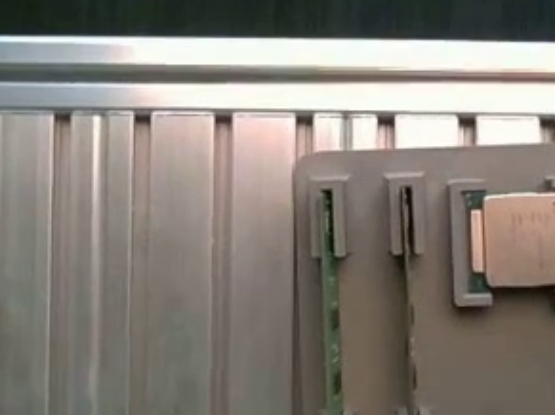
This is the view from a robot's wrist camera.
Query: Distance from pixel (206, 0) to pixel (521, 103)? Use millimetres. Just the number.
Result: 953
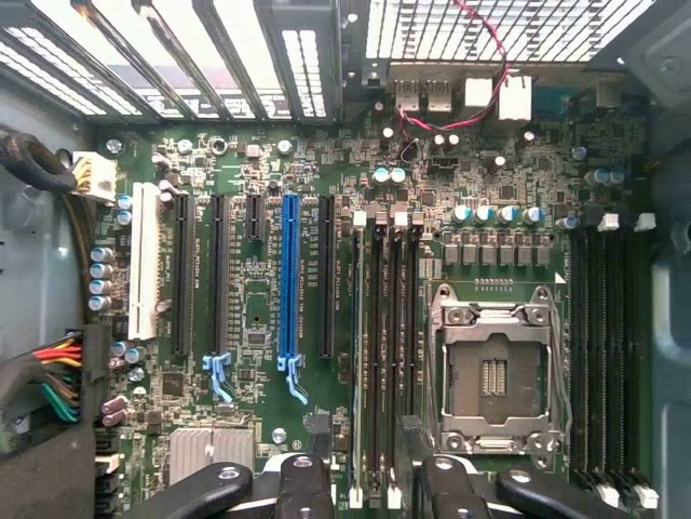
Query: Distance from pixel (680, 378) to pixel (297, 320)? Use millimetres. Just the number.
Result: 208
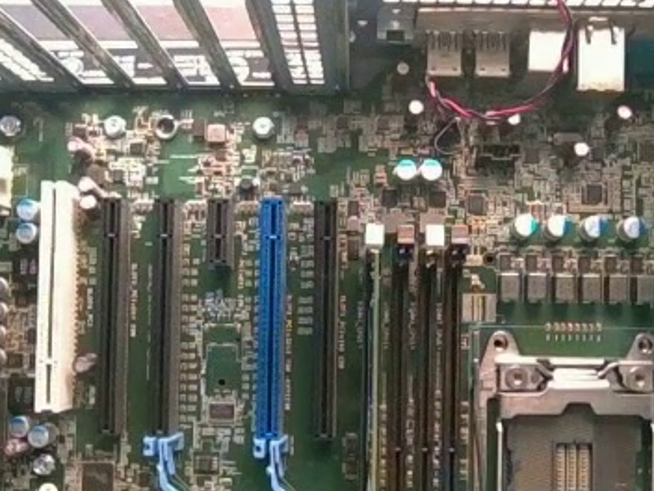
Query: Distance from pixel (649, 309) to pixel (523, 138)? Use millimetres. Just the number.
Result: 82
